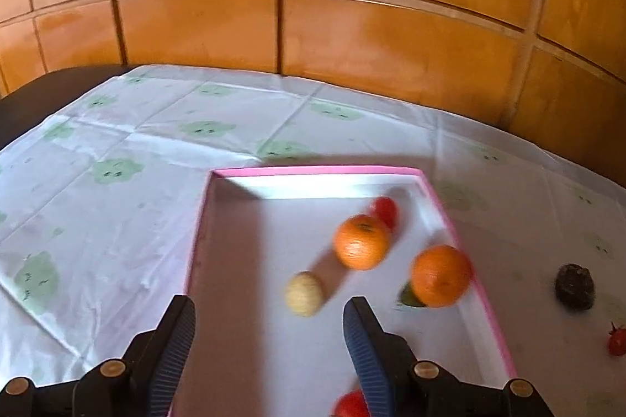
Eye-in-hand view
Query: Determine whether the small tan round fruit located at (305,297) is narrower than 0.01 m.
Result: no
